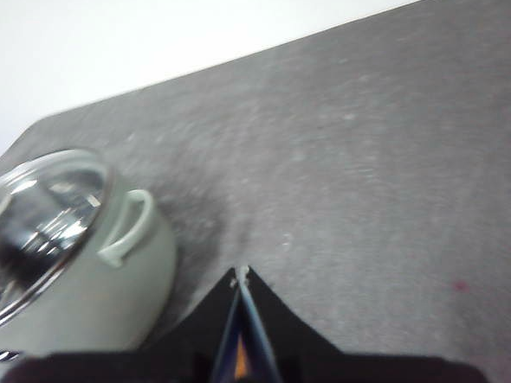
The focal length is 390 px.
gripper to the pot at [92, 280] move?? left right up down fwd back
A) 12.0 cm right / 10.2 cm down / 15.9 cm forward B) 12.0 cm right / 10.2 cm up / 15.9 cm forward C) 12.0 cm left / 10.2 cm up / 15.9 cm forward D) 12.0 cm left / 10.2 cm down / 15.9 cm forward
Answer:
D
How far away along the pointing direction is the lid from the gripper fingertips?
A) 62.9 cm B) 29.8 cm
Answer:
B
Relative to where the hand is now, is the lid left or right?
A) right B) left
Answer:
B
